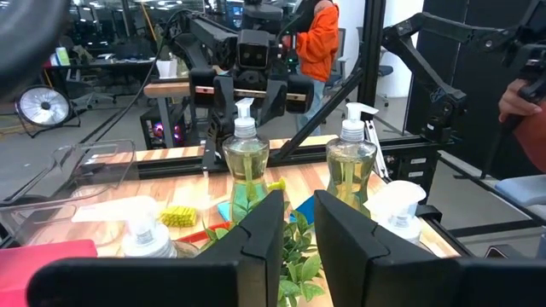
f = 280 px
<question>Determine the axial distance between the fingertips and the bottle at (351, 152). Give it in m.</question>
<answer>0.23</answer>
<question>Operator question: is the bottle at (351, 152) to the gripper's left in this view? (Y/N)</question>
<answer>N</answer>
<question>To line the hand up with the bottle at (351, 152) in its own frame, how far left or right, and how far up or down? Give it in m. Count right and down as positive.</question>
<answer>[0.08, 0.06]</answer>
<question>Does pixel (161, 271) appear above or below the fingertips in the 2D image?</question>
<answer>below</answer>
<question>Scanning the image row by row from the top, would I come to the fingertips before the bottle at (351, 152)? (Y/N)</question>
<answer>N</answer>
